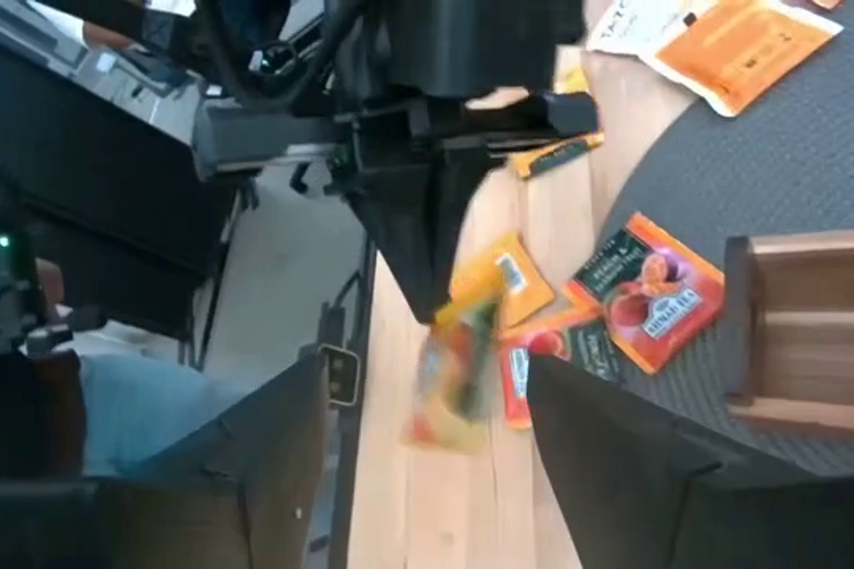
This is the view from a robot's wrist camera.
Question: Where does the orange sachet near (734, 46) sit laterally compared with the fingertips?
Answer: 19.4 centimetres right.

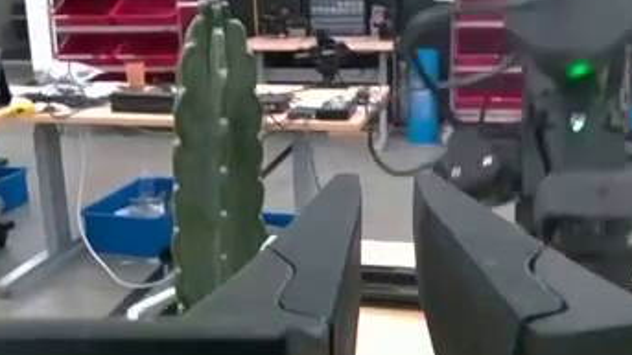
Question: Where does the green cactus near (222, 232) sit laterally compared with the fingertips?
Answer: 8.7 centimetres left.

